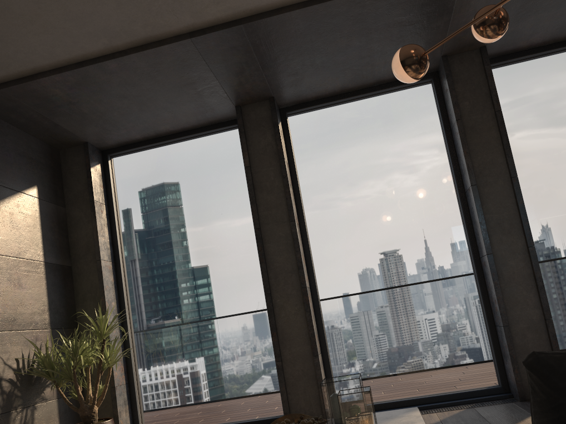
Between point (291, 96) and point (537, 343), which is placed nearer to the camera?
point (537, 343)

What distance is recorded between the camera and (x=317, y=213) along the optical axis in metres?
4.70

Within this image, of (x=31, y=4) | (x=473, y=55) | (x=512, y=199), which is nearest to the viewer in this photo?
(x=31, y=4)

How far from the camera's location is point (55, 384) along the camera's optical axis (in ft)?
12.8

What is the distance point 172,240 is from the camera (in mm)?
4908

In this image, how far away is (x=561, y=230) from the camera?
169 inches

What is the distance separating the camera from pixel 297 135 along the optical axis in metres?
4.90

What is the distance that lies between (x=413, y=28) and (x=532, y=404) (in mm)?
3764

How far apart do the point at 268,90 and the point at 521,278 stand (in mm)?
2725

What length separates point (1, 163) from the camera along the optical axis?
413 centimetres

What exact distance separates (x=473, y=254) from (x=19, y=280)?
3872 millimetres

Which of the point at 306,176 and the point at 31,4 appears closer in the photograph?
the point at 31,4

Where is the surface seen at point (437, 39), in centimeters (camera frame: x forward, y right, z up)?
(421, 128, 142)

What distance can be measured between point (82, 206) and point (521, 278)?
13.4 ft

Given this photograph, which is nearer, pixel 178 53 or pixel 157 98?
pixel 178 53

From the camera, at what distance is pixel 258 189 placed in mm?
4572

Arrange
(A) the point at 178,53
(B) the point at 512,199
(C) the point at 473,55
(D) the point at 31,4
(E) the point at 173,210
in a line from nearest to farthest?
(D) the point at 31,4
(A) the point at 178,53
(B) the point at 512,199
(C) the point at 473,55
(E) the point at 173,210

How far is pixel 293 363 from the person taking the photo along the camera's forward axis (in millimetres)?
4190

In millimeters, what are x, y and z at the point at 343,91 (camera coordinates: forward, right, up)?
(4830, 583, 1151)

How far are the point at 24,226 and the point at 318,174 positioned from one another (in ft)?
8.73

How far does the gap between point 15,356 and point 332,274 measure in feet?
8.96

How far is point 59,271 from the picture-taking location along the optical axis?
4549mm

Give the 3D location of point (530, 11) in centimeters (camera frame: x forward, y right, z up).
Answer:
(404, 196, 158)
